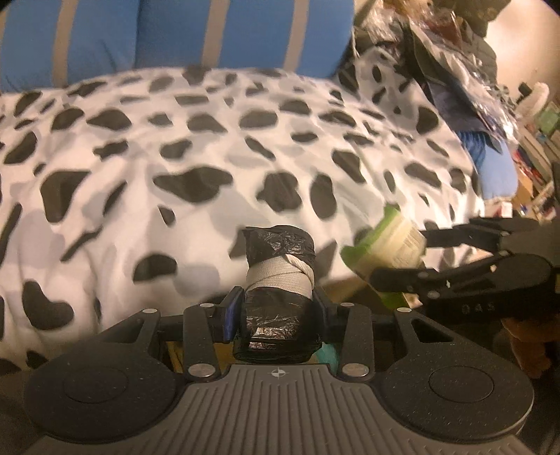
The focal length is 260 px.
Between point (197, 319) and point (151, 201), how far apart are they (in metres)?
0.24

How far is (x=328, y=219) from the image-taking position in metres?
0.35

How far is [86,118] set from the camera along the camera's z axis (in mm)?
331

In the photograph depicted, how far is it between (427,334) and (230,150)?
374 mm

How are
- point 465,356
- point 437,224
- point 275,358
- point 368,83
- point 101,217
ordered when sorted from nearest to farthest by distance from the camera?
point 465,356 < point 275,358 < point 101,217 < point 437,224 < point 368,83

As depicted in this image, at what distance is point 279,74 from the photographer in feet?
1.93

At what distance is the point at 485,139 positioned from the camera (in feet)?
1.64

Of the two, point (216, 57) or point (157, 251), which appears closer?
point (157, 251)

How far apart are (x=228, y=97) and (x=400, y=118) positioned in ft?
1.45

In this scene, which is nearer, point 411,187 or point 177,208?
point 177,208

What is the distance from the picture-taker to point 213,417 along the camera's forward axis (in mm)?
45

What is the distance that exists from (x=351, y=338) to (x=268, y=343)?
4.6 centimetres

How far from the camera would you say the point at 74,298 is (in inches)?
8.10

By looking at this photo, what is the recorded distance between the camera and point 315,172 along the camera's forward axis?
401mm

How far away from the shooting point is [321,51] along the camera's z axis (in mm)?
605

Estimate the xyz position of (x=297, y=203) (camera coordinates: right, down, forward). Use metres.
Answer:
(0.027, -0.041, 0.350)

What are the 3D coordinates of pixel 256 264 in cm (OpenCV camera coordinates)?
(-1.2, 1.8, 14.7)
